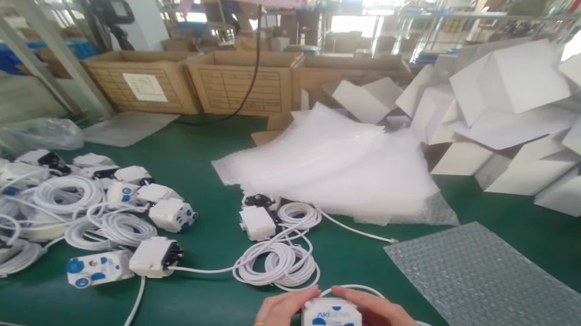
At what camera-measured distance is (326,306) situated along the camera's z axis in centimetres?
18.8

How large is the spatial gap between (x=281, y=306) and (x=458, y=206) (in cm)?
59.5

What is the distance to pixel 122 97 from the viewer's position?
3.037ft

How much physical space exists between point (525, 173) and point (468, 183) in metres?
0.118

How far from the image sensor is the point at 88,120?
37.42 inches

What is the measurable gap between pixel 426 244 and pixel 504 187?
0.892 ft

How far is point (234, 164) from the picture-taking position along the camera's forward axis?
0.494m

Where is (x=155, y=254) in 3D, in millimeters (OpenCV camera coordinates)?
(-186, 165, 320)

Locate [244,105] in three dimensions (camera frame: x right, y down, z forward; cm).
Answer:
(-14.4, -23.2, 91.0)

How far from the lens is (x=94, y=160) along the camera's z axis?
574 millimetres

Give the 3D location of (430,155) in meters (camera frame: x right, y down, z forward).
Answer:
(0.312, -0.018, 0.563)

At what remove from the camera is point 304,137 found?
52.0 cm

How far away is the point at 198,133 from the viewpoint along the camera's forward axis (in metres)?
1.085

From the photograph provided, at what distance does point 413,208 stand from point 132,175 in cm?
52.6

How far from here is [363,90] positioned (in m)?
0.622

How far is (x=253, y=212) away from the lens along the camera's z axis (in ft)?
1.313
